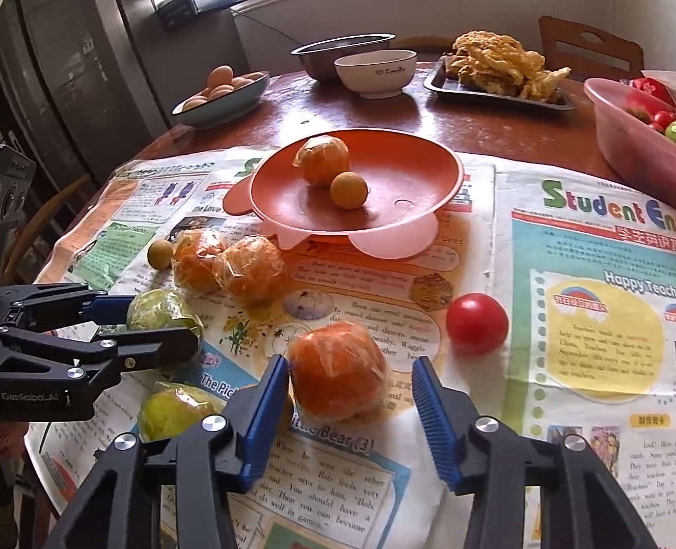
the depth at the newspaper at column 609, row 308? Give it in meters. 0.126
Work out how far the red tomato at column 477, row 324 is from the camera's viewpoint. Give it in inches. 4.7
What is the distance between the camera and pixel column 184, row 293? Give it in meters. 0.197
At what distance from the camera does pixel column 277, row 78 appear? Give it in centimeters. 63.4
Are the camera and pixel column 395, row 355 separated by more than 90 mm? yep
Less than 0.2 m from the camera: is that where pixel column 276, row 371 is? yep
